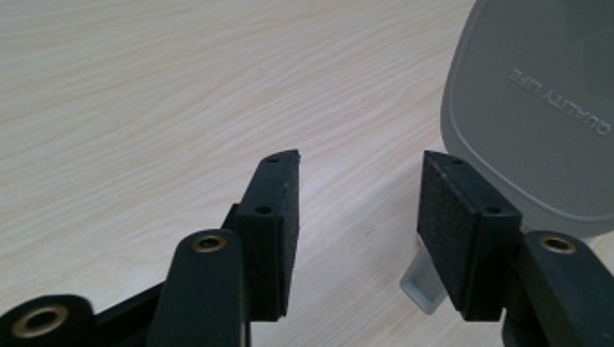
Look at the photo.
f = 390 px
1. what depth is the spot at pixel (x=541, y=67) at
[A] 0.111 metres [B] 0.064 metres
A
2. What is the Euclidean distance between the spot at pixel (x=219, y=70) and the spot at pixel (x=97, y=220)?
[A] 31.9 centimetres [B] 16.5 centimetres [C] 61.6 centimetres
B
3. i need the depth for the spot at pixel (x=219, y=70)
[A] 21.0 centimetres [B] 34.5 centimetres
B
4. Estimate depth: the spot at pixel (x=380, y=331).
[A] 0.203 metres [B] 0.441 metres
A
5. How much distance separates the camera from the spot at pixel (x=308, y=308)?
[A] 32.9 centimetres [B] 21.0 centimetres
B
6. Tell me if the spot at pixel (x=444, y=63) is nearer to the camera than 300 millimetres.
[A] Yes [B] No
B
